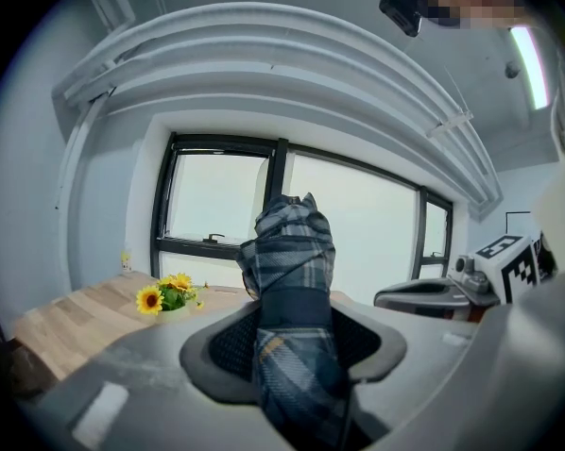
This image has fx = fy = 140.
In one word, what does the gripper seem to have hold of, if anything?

Umbrella

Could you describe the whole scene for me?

A wide, fisheye-like view shows an indoor room with dark-framed windows and large pale pipes running along the wall near the ceiling. A folded plaid item stands upright in the foreground, with yellow sunflowers on a wooden surface to the left. Some equipment and a white block with black markings sit on the right.

Say how far the surface at x=381, y=206 is from the umbrella at x=290, y=266.

about 142.5 centimeters

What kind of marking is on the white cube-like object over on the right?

Black-and-white square marker pattern

Need depth of the umbrella at x=290, y=266 from the camera.

about 8.3 centimeters

In terms of depth, which comes first from the camera: the surface at x=381, y=206 or the surface at x=399, y=160?

the surface at x=399, y=160

The surface at x=199, y=162 vs the surface at x=202, y=295, which is nearer the lens?

the surface at x=202, y=295

